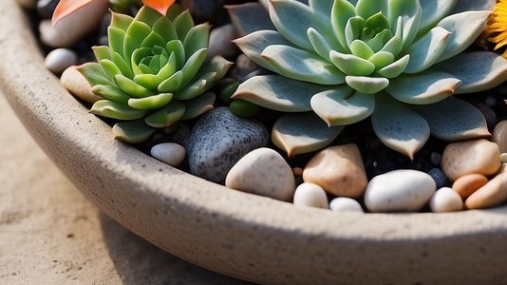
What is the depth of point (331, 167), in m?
0.81
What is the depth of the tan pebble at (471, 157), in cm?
81.6
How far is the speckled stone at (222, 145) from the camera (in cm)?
82.7
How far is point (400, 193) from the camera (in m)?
0.80
